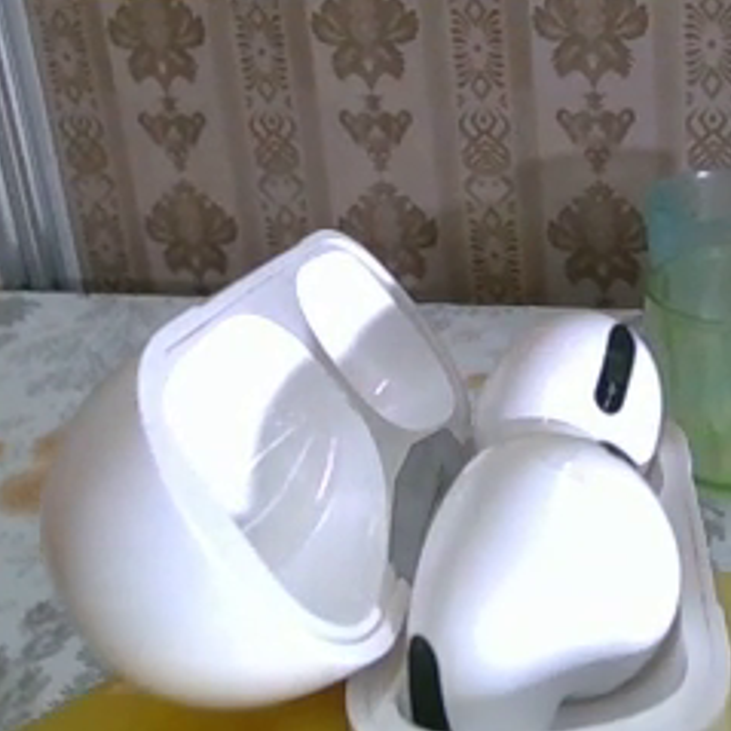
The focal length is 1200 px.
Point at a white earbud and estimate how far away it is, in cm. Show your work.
Position in the image: (545, 579)
Edges: (414, 582), (677, 582)
Span in pixels = 677 - 414 = 263 px
Actual span ≈ 1.4 cm
Distance = focal length × actual span / span in pixels = 1200 × 1.4 / 263 = 6.4 cm
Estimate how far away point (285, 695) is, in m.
0.06
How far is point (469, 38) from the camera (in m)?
0.72
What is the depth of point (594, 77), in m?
0.71
